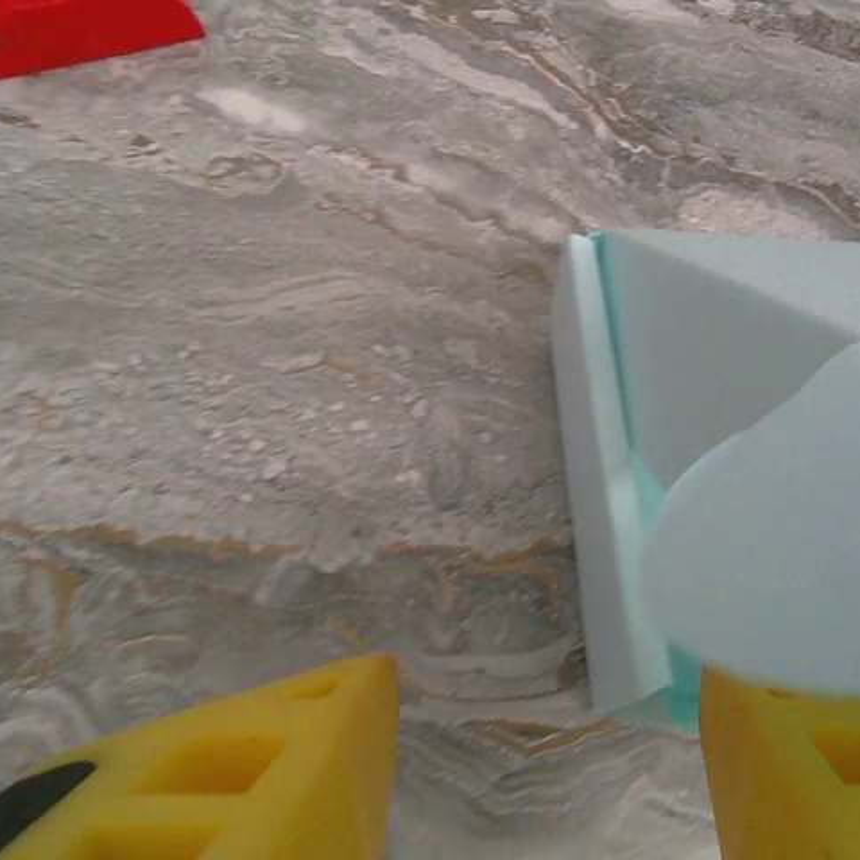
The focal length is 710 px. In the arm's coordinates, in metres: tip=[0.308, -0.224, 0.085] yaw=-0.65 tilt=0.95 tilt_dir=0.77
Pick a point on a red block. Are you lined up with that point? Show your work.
Red block: pixel (17, 36)
Going straight down, the gripper lands at: (481, 737)
Offset right in the picture ≈ -0.140 m
Offset up in the picture ≈ 0.175 m
Picture right, in the arm's axes = (cos(yaw), sin(yaw)) = (cos(-0.65), sin(-0.65)) = (0.796, -0.605)
Picture up, in the arm's axes = (-sin(yaw), cos(yaw)) = (0.605, 0.796)
Move = offset right · picture right + offset up · picture up = -0.140 · (0.796, -0.605) + 0.175 · (0.605, 0.796) = (-0.006, 0.224) m
Goal = tip + move = (0.308, -0.224) + (-0.006, 0.224) = (0.302, 0.000) m
Length of the move = √((-0.006)² + 0.224²) = 0.224 m
Lined up (within 0.02 m)? 0.224 ≥ 0.02, so no
